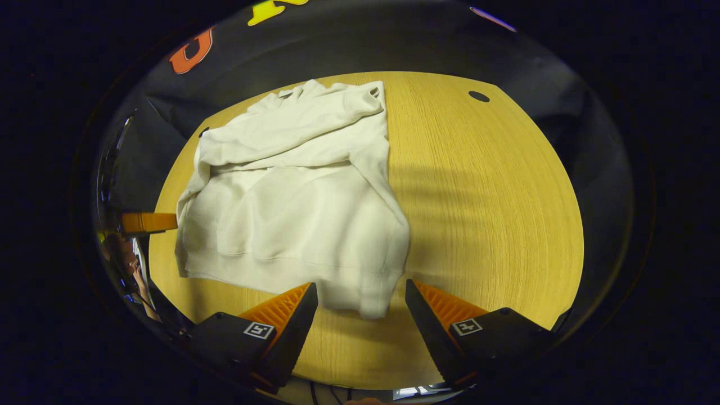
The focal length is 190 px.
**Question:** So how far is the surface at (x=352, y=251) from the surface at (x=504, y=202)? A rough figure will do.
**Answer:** 21 cm

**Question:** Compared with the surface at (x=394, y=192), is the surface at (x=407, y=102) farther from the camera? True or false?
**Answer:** true

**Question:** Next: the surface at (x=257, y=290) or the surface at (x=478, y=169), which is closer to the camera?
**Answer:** the surface at (x=257, y=290)

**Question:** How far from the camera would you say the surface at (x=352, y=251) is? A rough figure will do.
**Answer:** 18 cm

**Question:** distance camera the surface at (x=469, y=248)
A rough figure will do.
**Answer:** 17 cm

